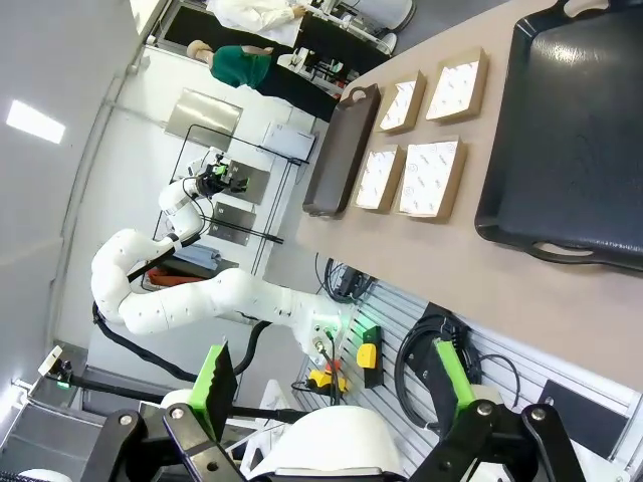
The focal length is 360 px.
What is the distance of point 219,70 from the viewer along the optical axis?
257.6 cm

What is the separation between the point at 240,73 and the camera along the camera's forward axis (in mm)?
2611

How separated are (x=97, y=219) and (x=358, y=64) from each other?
10.760ft

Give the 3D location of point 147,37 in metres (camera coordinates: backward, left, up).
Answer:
(-3.542, 2.186, 2.584)

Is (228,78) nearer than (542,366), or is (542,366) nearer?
(542,366)

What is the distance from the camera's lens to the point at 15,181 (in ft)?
6.34

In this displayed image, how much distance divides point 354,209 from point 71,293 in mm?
4149

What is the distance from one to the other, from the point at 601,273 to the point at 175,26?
4.97 metres

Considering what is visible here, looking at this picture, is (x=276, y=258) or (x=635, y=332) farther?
(x=276, y=258)

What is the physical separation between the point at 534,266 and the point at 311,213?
2.567 ft

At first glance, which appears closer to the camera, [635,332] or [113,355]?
[635,332]

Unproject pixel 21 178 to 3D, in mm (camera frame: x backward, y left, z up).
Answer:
(-2018, 2295, 536)

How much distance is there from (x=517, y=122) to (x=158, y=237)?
162.78 inches

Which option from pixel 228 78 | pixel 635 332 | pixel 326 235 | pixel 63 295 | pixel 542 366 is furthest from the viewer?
pixel 63 295

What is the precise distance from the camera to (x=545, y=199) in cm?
39.6

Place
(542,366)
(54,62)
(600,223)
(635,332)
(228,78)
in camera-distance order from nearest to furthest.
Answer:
1. (635,332)
2. (600,223)
3. (542,366)
4. (54,62)
5. (228,78)

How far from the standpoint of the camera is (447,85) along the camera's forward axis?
64.3 cm

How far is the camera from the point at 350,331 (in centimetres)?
100.4

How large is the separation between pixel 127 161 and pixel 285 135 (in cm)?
193.8

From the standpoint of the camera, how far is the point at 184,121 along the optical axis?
3936 millimetres

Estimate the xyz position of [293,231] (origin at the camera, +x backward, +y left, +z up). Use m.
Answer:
(-4.085, 0.367, 0.202)

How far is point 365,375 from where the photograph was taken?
0.85 meters

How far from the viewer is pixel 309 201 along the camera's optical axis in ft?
3.78
